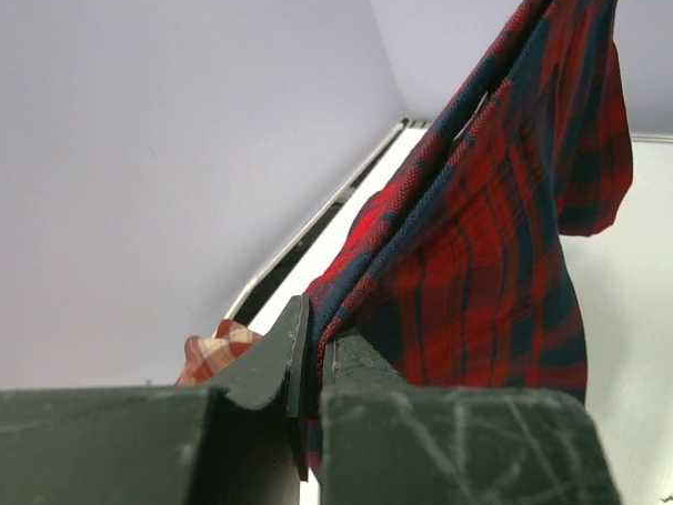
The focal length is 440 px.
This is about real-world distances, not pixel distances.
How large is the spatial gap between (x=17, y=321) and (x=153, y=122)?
323 mm

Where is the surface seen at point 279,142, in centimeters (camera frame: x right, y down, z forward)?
(-10.6, -20.4, 81.0)

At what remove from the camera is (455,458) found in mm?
30

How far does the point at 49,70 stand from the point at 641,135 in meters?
0.89

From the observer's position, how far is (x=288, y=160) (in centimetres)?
83.8

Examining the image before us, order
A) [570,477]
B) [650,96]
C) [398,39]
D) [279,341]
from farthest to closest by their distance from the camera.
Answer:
[398,39]
[650,96]
[279,341]
[570,477]

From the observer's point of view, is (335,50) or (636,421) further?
(335,50)

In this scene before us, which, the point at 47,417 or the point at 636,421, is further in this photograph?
the point at 636,421

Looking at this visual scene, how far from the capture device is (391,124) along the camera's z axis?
1.04m

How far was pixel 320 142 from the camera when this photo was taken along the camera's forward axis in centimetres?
88.8

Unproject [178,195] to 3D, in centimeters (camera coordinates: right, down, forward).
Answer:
(-25.0, -8.9, 68.8)

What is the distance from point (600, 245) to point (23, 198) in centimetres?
77.8

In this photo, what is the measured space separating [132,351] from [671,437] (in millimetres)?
718

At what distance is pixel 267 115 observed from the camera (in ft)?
2.54

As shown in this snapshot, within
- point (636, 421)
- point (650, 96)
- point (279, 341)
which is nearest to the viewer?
point (279, 341)

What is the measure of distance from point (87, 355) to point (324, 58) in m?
0.66

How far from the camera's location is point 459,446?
0.03m

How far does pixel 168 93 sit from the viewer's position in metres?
0.64

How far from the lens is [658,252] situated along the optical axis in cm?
58.5

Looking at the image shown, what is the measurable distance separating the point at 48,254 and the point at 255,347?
591 millimetres

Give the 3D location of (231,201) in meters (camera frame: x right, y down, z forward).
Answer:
(-0.185, -0.090, 0.766)

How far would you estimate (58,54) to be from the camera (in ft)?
1.73

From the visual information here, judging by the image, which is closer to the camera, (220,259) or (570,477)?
(570,477)
